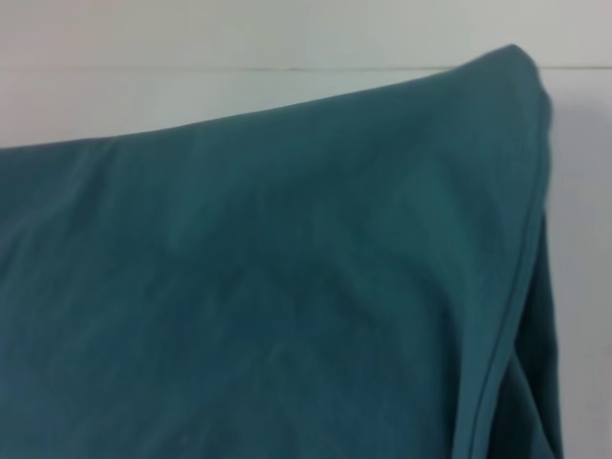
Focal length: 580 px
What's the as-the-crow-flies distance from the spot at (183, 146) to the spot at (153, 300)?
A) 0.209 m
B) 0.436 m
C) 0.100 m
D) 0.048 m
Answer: C
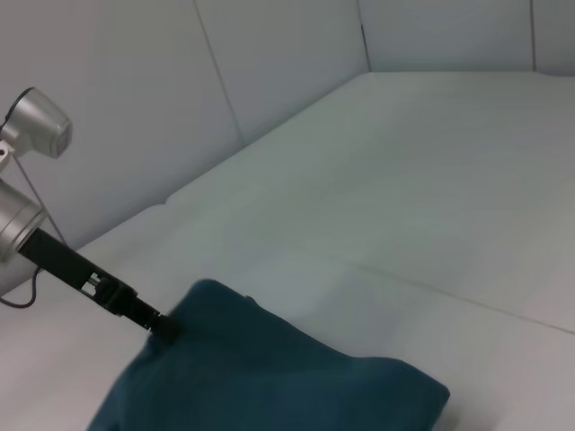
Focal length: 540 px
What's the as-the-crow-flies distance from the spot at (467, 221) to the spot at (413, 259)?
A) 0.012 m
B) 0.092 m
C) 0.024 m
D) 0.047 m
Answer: B
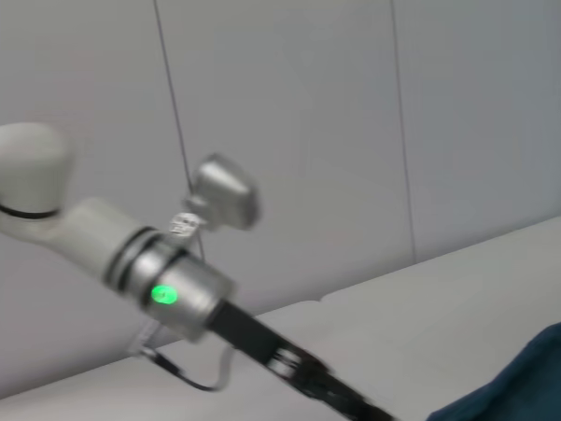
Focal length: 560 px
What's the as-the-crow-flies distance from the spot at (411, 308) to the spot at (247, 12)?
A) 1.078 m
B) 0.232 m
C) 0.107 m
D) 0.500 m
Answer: D
